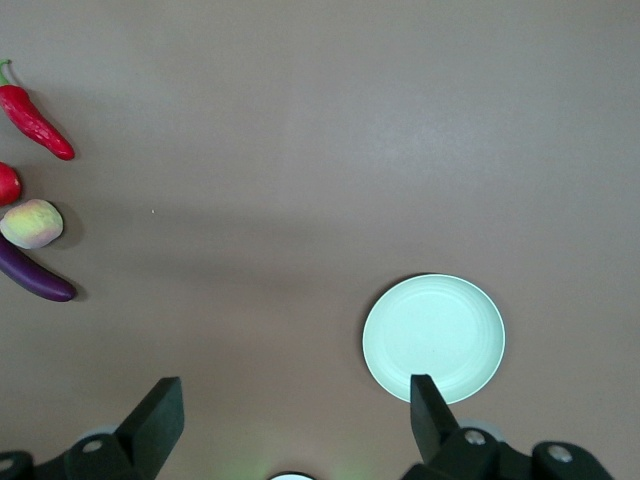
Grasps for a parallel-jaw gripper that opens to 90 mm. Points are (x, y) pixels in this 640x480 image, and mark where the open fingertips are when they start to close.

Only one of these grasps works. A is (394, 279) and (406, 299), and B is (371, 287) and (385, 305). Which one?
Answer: A

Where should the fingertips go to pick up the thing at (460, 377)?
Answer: [[354, 308], [405, 328]]

